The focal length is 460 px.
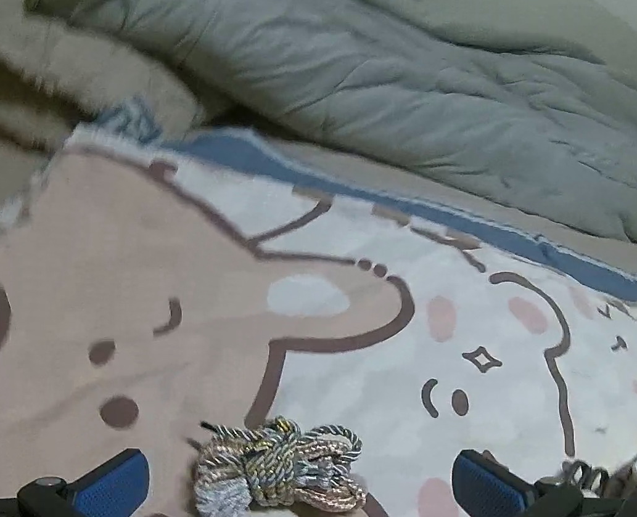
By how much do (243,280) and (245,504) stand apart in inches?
7.36

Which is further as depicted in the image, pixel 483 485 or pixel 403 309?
pixel 403 309

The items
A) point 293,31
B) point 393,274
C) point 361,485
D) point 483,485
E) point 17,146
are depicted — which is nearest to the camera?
point 483,485

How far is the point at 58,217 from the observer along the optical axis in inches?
13.31

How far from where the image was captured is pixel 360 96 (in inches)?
22.95

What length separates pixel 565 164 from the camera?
0.648m

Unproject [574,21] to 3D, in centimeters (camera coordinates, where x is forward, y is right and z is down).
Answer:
(91.9, 62.7, -62.6)

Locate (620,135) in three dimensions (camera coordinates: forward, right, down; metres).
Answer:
(0.716, 0.559, -0.260)

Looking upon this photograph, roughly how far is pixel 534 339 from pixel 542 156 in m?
0.367

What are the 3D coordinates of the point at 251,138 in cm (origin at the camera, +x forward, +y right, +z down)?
(48.7, -7.1, -13.2)

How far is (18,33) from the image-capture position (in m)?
0.410

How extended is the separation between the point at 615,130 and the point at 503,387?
26.88 inches

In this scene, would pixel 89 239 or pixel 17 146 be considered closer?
pixel 89 239

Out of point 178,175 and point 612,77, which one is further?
point 612,77

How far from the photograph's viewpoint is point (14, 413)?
0.225 meters

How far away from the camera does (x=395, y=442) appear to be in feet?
0.929

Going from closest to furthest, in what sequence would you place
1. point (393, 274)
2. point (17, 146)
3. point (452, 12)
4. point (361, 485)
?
point (361, 485) < point (393, 274) < point (17, 146) < point (452, 12)

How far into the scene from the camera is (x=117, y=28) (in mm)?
461

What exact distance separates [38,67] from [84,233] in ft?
0.825

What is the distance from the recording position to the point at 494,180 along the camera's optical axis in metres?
0.634

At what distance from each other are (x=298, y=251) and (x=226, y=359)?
0.435 feet

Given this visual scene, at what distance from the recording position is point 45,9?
1.375 ft

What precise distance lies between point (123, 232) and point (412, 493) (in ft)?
0.977
